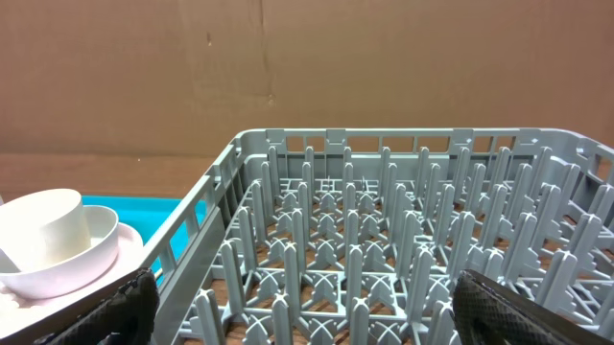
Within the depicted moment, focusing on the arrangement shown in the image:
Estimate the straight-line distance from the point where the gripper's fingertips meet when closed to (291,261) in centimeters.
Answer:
16.3

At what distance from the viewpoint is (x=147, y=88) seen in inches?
24.15

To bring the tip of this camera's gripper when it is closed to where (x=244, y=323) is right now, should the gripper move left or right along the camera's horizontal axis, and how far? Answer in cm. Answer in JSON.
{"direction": "left", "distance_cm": 5.5}

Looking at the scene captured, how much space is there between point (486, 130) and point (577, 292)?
0.230 meters

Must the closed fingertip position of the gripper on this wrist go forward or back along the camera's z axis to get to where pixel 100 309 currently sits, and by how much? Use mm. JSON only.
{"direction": "back", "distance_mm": 25}

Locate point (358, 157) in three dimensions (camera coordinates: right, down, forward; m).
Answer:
(0.084, -0.021, 0.484)

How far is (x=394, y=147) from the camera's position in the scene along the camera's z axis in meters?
0.612

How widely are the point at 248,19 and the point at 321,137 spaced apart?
0.247 m

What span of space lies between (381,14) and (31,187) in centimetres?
69.4

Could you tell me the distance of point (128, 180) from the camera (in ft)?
1.888

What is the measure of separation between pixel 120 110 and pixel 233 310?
1.788 ft

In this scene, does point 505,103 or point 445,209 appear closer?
point 445,209

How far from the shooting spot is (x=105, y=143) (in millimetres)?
684

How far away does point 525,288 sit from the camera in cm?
29.2

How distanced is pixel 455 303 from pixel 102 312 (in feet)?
0.316

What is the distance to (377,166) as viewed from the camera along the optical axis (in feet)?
1.593

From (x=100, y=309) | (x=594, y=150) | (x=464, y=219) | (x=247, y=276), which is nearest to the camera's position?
(x=100, y=309)

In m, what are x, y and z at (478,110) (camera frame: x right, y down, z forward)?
(0.313, -0.109, 0.556)

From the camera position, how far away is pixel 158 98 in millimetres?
620

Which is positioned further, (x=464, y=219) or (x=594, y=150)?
(x=594, y=150)

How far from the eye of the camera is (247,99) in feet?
1.957

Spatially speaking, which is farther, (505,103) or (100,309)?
(505,103)

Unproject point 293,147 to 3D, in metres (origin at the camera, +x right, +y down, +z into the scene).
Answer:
(-0.018, -0.039, 0.503)

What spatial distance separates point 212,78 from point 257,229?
1.135 feet

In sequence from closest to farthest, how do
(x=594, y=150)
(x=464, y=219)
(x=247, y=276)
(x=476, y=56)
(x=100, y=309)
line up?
(x=100, y=309), (x=464, y=219), (x=247, y=276), (x=594, y=150), (x=476, y=56)

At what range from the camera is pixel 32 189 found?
0.559 m

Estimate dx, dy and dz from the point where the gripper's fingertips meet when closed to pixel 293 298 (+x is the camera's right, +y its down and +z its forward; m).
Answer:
(-0.009, 0.075, 0.172)
